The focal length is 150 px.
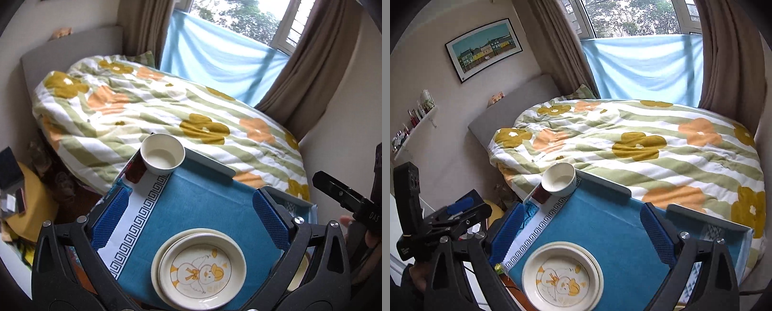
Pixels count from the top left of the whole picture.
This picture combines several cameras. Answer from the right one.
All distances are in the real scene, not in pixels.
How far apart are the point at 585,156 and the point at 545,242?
523 millimetres

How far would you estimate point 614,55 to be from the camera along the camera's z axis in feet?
3.562

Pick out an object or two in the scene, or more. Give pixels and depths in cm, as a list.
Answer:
- white bowl [559, 179]: 48.4 cm
- flowered duvet [628, 148]: 74.7 cm
- duck plates [562, 275]: 25.5 cm

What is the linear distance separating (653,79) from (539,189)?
128.8cm

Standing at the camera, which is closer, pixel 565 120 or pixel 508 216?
pixel 508 216

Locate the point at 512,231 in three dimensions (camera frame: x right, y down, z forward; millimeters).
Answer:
(-55, 54, 99)

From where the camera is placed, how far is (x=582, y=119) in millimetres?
1063

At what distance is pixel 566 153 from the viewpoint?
2.865 ft

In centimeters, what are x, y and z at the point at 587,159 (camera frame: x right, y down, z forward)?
(3.4, -2.2, 77.8)

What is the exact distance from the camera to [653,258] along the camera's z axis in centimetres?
24.4

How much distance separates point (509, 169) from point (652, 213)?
0.932 metres

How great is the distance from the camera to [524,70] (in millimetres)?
1274

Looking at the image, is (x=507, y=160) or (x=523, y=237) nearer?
(x=523, y=237)

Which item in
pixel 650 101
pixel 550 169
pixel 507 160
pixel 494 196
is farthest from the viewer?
pixel 494 196

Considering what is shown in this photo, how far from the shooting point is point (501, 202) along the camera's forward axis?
1.355 metres

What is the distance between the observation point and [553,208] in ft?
1.387

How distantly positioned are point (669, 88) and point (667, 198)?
105.0 centimetres

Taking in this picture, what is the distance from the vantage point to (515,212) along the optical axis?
4.22 inches
